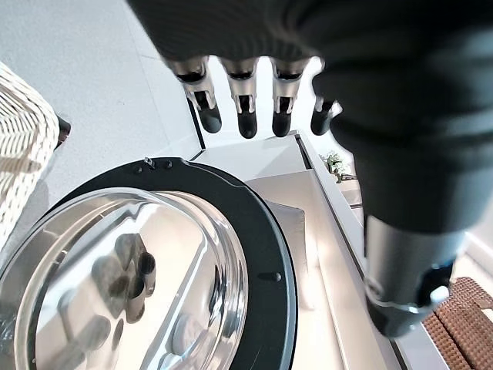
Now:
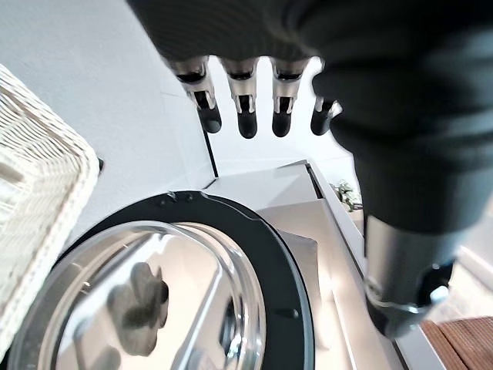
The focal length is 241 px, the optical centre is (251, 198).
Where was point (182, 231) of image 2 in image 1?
[163, 199]
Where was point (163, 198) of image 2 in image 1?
[140, 165]
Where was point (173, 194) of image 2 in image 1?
[151, 161]
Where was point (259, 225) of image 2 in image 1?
[242, 191]
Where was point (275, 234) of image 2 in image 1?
[258, 200]
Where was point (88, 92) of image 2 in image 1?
[56, 52]
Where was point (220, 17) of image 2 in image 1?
on the gripper
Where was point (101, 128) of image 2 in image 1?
[73, 92]
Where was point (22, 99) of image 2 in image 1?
out of view
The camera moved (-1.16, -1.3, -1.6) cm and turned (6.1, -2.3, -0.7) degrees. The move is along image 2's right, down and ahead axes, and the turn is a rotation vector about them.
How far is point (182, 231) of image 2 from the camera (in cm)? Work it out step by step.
In image 1: (163, 199)
Lens distortion: small
With the camera's turn undone = (163, 199) rotated by (-6.1, 2.3, 0.7) degrees = (173, 224)
Disparity in x = 173 − 182 = -9 px, too small to triangulate
Depth by eye ≈ 31.7 cm
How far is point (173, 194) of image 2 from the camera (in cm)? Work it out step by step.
In image 1: (151, 161)
Lens distortion: small
With the camera's turn undone = (151, 161) rotated by (-6.1, 2.3, 0.7) degrees = (163, 186)
Disparity in x = 163 − 173 = -10 px
Pixels from centre = 163 − 251 = -88 px
Depth = (focal length × move right − pixels from centre × move ahead) / disparity = (241 × (-1.16) − (-88) × (-1.6)) / (-10) = (-279.56 − 140.8) / (-10) = -420.36 / (-10) = 42.0 cm
